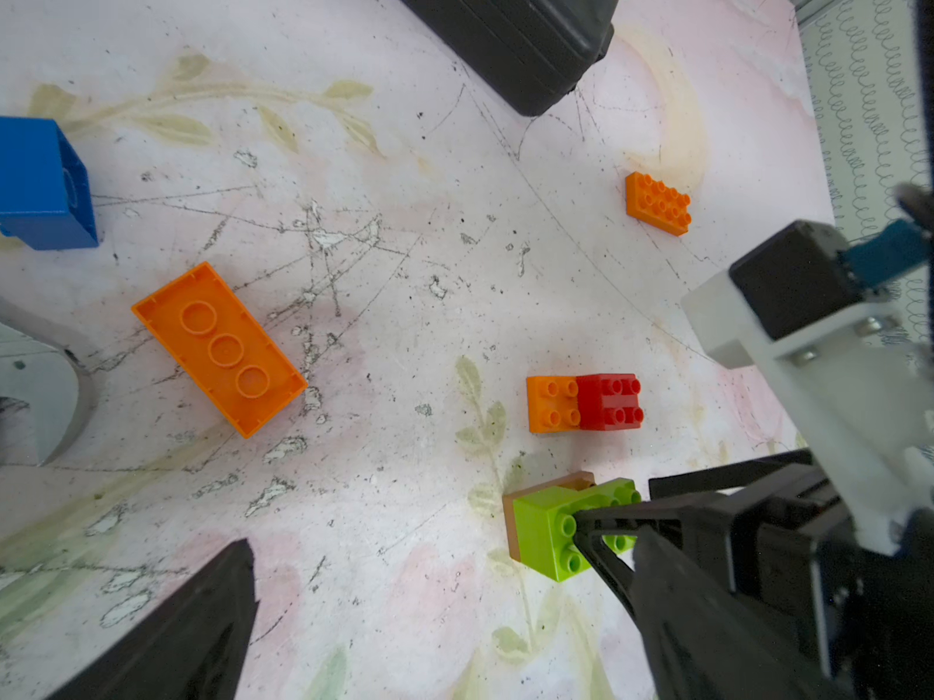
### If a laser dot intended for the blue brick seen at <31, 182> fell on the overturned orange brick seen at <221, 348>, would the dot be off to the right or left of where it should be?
right

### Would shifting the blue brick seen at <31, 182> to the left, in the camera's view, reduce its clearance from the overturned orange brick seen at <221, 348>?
no

